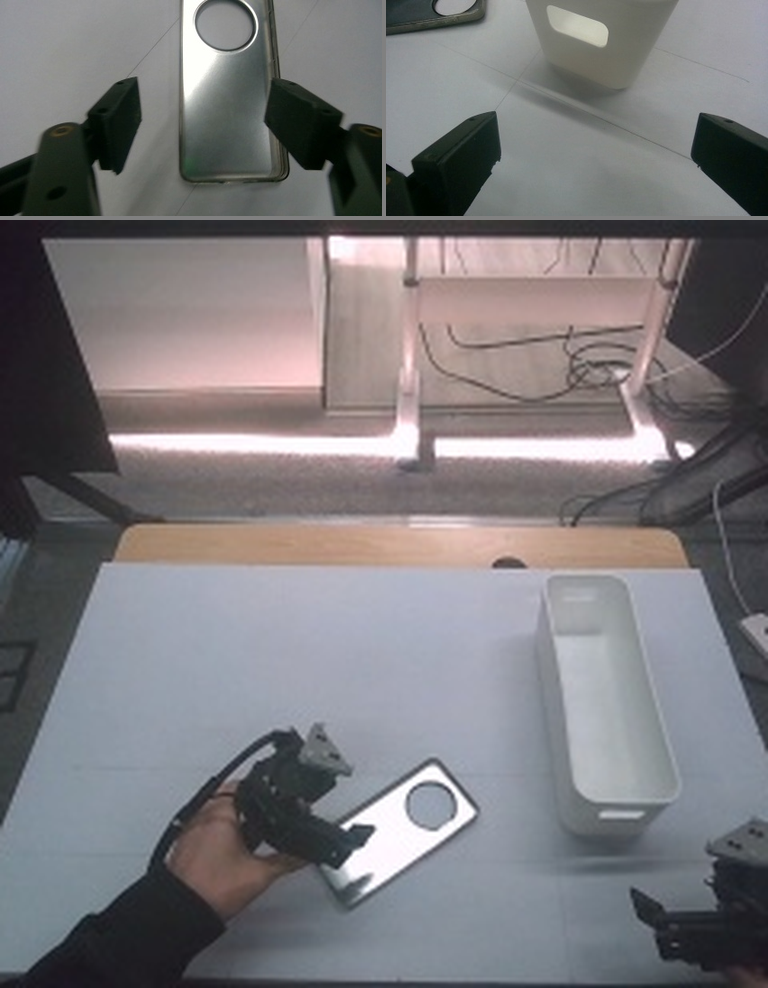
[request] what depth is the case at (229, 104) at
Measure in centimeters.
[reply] 15.8cm
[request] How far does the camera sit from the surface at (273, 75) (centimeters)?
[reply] 16.5cm
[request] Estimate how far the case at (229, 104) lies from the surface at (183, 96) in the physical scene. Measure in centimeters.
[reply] 3.8cm
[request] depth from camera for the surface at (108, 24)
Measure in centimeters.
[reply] 16.7cm
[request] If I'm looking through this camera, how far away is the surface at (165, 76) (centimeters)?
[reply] 15.9cm
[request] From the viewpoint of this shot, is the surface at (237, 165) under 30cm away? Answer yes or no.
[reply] Yes
